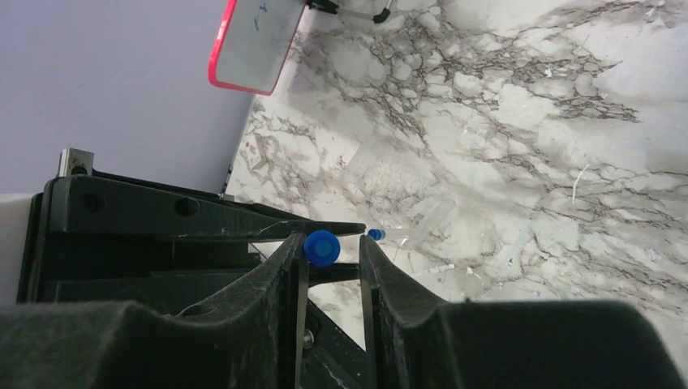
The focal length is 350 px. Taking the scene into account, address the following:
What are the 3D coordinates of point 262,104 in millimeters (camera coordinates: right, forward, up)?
(-152, 642, 167)

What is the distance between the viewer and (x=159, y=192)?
14.3 cm

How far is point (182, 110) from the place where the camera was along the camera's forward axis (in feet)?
2.053

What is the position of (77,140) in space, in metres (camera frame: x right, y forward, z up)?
(-0.412, 0.534, 0.086)

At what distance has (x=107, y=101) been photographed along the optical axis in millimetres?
540

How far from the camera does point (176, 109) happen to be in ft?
2.028

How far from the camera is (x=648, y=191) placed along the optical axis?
30.1 cm

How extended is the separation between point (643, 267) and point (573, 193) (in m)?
0.083

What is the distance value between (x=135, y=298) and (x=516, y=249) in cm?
34.8

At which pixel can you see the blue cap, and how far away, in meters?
[322,247], 0.128 meters

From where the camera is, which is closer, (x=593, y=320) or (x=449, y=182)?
(x=593, y=320)

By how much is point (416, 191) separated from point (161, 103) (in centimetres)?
45.7

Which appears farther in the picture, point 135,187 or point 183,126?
point 183,126

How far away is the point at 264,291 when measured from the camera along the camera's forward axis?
8.5cm

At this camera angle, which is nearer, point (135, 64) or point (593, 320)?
point (593, 320)

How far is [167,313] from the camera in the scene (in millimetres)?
139

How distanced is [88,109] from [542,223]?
63.3cm

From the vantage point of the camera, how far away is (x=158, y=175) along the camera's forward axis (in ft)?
2.125
